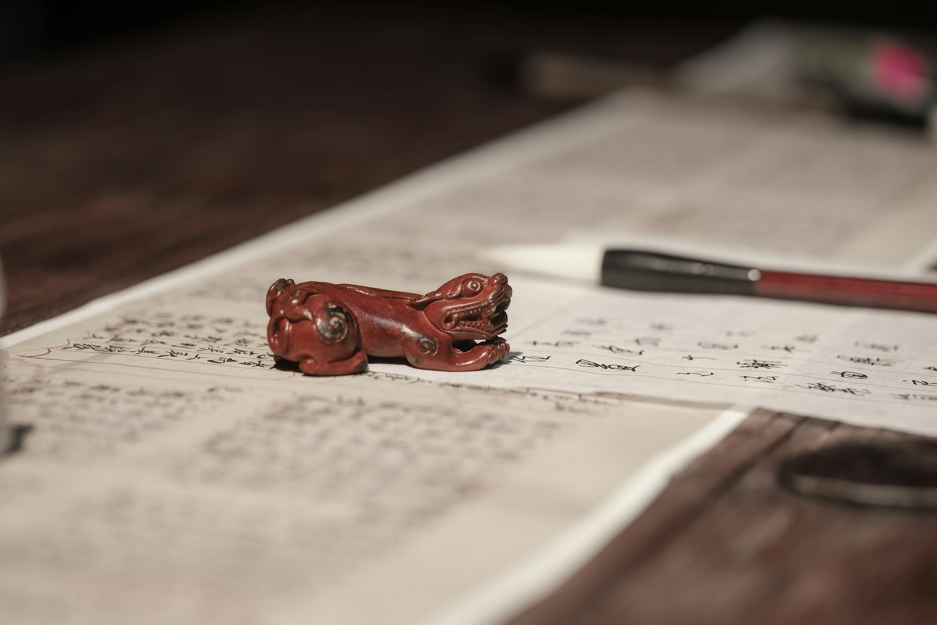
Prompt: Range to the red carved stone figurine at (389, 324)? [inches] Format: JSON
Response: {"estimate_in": 15.2}

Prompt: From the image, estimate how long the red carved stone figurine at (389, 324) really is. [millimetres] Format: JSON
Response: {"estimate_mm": 58}

